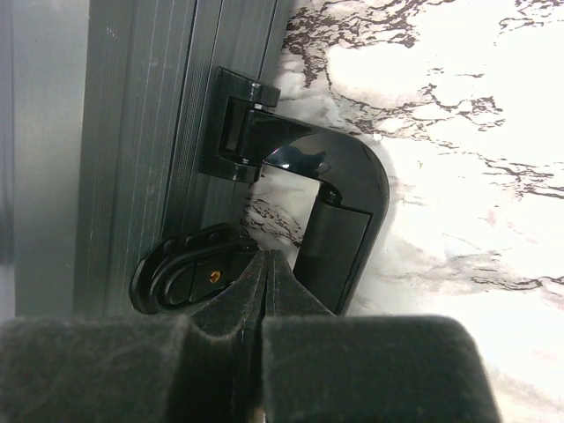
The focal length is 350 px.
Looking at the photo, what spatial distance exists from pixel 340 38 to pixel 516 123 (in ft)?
0.234

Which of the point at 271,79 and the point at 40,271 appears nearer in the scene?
the point at 40,271

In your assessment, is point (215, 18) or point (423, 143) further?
point (423, 143)

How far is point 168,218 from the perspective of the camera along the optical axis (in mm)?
119

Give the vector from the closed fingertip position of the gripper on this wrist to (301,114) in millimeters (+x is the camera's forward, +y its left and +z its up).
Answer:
(2, -14, 63)

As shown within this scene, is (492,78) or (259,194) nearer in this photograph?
(492,78)

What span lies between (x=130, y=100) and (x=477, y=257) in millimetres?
125

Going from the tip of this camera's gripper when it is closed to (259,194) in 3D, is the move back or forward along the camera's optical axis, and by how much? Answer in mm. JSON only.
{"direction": "forward", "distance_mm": 20}

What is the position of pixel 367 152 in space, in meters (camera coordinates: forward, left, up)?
(0.120, -0.029, 0.021)

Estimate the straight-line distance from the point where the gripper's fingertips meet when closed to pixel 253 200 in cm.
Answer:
3.6

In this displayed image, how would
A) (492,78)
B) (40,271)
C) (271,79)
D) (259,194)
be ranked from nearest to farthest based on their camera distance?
(40,271), (492,78), (271,79), (259,194)

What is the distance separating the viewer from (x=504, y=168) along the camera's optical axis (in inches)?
4.59

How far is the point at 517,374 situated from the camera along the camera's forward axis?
0.126 m

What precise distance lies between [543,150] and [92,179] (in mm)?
136

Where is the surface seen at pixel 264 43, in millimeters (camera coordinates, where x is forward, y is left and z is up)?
(127, 7, 63)

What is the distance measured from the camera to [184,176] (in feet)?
0.387

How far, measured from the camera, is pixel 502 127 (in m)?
0.115

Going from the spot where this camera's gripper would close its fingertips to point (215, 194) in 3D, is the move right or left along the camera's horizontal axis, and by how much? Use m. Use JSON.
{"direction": "left", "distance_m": 0.021}

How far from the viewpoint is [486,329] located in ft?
0.420

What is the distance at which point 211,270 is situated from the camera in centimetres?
13.6

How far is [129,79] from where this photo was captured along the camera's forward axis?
0.088 m

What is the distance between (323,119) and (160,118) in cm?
7.1

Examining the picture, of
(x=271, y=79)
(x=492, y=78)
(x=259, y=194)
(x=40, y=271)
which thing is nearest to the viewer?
(x=40, y=271)

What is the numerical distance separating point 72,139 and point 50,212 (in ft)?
0.067

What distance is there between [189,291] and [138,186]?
46 mm

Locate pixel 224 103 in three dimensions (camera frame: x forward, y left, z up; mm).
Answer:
(114, 20, 36)

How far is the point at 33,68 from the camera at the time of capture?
2.96 inches
